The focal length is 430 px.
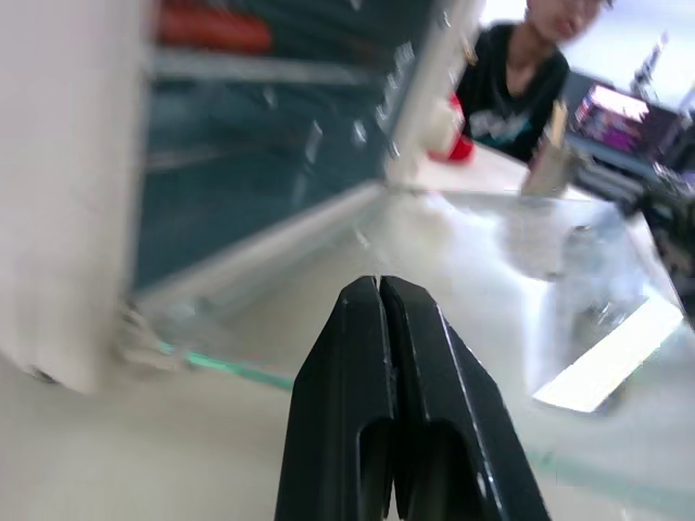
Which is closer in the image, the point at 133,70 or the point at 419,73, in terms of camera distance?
the point at 133,70

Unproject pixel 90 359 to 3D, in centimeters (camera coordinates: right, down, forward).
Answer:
(-8.1, 3.1, 13.4)

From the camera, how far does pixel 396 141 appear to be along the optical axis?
0.360 metres

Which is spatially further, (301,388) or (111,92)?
(111,92)

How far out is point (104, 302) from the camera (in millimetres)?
124

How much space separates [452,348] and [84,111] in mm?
94

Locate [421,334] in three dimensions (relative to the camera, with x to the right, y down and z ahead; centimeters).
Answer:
(1.2, 1.2, 7.0)

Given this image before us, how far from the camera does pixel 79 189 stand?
0.335ft

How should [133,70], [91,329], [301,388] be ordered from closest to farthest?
[301,388], [133,70], [91,329]

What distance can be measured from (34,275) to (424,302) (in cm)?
11.2

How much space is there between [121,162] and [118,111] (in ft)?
0.040

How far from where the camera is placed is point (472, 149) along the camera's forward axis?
2.341 ft

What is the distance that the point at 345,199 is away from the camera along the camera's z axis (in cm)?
32.3

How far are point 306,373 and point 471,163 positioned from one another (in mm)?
721

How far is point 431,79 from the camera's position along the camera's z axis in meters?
0.337

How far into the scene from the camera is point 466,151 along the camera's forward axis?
68.3 cm

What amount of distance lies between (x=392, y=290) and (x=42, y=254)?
3.87 inches

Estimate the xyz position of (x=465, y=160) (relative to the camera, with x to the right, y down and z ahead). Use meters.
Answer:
(0.193, -0.168, 0.703)

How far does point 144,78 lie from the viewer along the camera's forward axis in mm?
97

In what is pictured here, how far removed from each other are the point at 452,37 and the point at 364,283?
0.984ft

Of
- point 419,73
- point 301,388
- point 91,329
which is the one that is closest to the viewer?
point 301,388

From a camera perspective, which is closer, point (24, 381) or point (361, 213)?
point (24, 381)

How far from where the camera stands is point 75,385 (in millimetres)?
139
